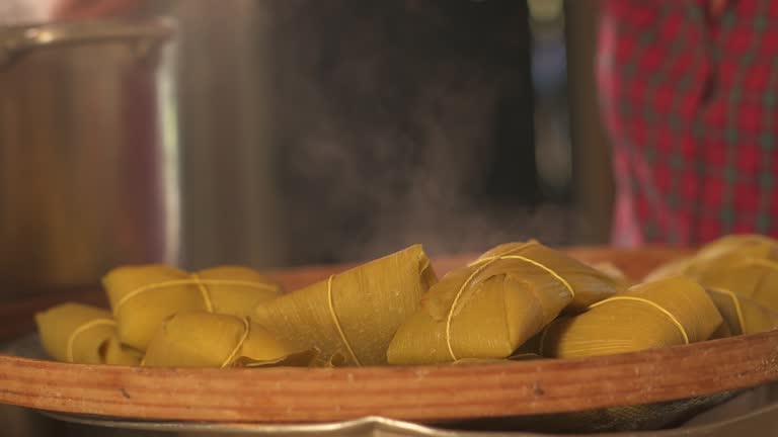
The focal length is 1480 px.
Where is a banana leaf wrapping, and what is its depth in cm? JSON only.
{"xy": [496, 303], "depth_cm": 76.6}
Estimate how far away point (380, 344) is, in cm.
81.4
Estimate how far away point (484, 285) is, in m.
0.781
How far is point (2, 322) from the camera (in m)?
0.985
